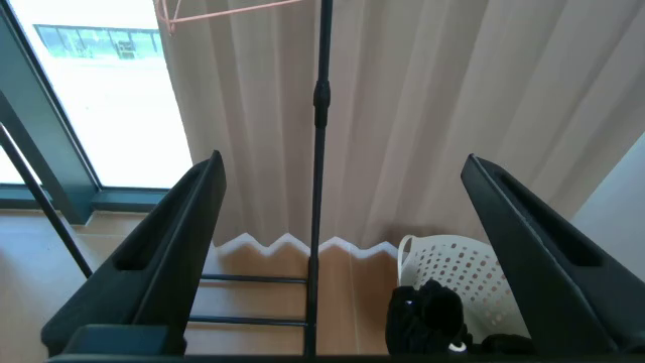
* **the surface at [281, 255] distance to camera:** 134.7 centimeters
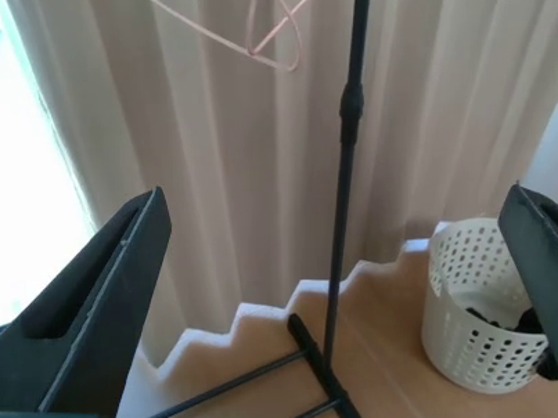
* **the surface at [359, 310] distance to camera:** 139.5 centimeters
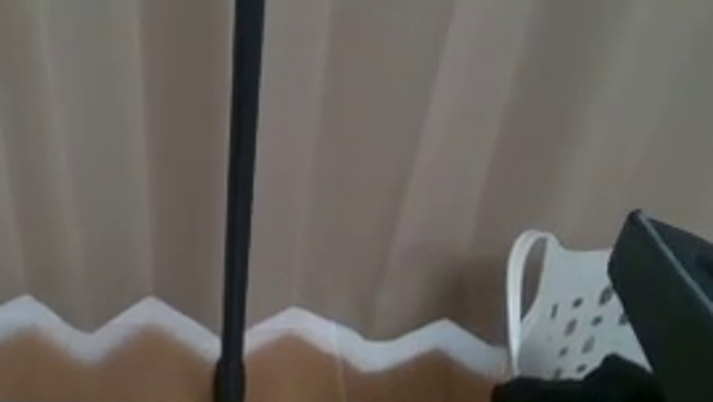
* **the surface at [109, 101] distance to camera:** 104.1 centimeters
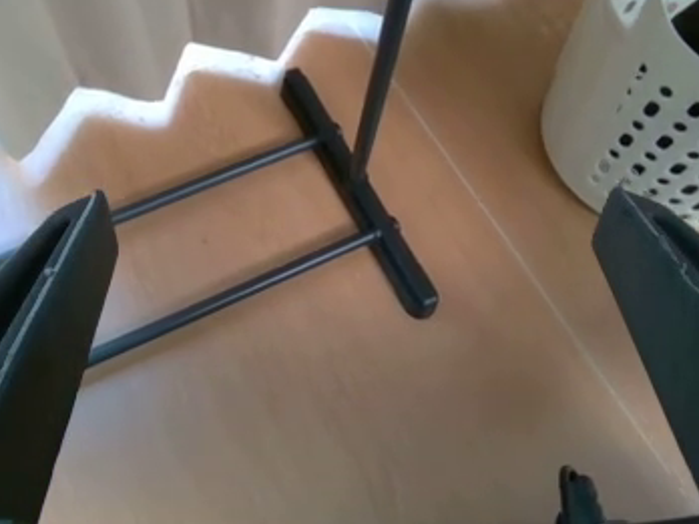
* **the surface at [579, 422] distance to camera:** 83.0 centimeters
